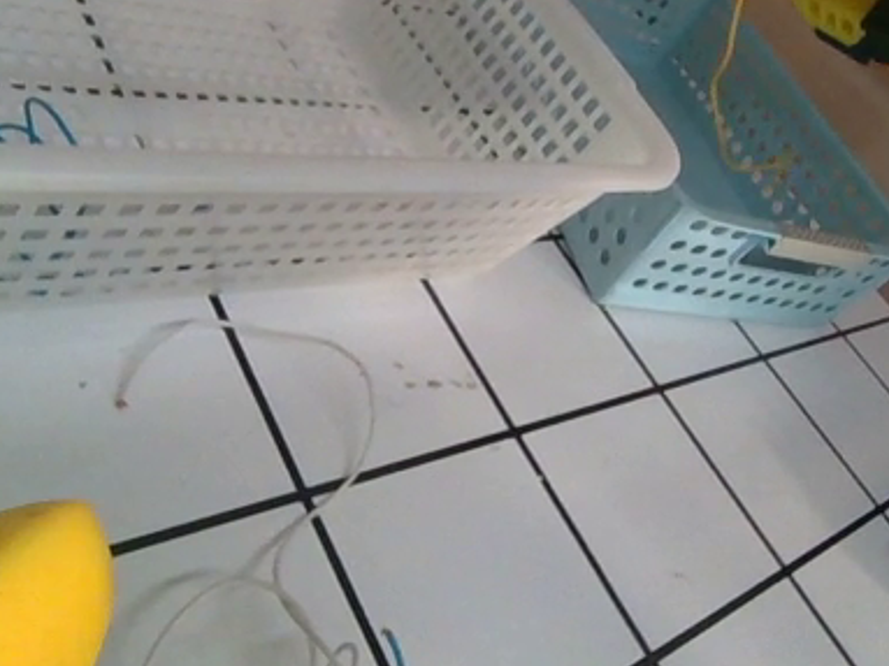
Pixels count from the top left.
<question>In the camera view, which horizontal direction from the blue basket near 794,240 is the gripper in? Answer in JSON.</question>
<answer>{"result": "left"}</answer>
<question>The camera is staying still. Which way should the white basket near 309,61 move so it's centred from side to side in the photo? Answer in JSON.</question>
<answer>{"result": "right"}</answer>
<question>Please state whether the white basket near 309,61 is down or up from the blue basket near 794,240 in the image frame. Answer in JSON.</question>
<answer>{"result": "up"}</answer>
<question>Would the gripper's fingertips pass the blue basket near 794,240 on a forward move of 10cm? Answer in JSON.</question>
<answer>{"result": false}</answer>
